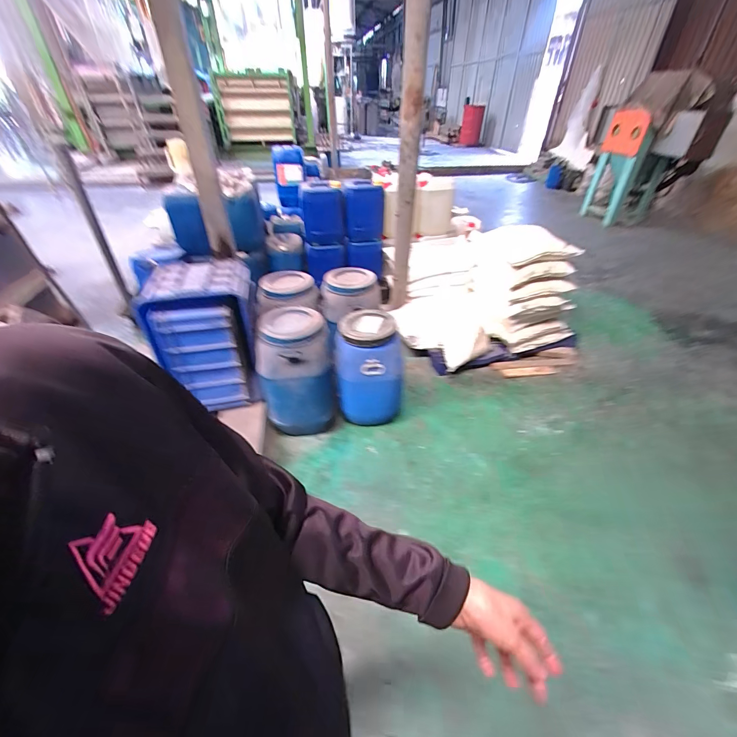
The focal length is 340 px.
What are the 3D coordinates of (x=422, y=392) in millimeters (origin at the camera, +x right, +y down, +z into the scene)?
(332, 148, 2111)

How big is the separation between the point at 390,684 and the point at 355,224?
248.3 cm

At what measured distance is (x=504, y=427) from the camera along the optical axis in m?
1.912

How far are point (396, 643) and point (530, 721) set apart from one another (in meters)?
0.421

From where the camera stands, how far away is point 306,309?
5.542ft

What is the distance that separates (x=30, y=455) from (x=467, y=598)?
1.270 feet

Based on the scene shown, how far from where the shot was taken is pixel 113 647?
14.6 cm

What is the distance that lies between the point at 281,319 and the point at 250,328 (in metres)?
0.183

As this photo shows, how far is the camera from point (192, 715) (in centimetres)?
16.6

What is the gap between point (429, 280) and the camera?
8.618ft

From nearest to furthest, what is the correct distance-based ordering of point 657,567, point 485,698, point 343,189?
1. point 485,698
2. point 657,567
3. point 343,189

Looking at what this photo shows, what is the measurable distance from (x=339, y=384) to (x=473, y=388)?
3.036 feet

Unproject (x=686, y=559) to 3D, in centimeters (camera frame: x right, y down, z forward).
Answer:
(128.6, 77.0, 138.5)

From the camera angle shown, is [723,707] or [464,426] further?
[464,426]

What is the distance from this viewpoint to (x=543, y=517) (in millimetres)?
1503

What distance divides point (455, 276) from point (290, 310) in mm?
1446

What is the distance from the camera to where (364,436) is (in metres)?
1.832

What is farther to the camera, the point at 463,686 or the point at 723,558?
the point at 723,558

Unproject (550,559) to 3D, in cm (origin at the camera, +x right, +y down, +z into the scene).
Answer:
(72.8, 76.0, 136.6)

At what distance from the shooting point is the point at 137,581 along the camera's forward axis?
6.22 inches

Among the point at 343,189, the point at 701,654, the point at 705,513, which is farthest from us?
the point at 343,189

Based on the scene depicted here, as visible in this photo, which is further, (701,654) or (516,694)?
(701,654)

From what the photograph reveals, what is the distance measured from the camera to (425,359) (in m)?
2.361
